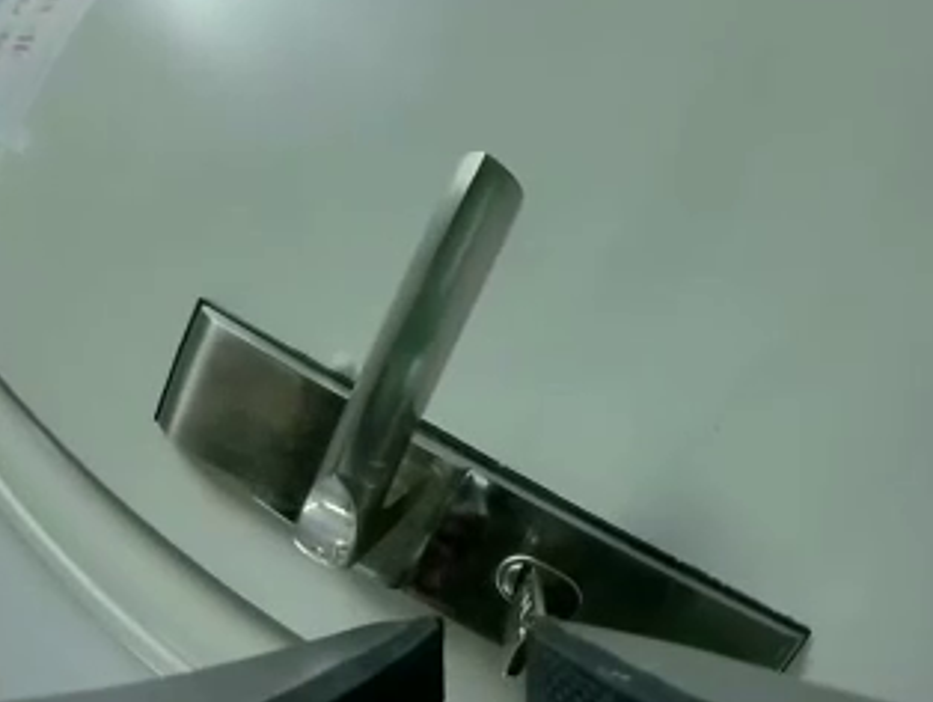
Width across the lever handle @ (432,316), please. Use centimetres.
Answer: 2.0
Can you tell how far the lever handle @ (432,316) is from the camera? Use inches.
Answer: 4.6
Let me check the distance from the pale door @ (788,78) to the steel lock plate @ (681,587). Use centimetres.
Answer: 23.5
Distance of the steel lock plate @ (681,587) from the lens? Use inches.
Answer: 6.6
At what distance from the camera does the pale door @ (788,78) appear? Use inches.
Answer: 6.3
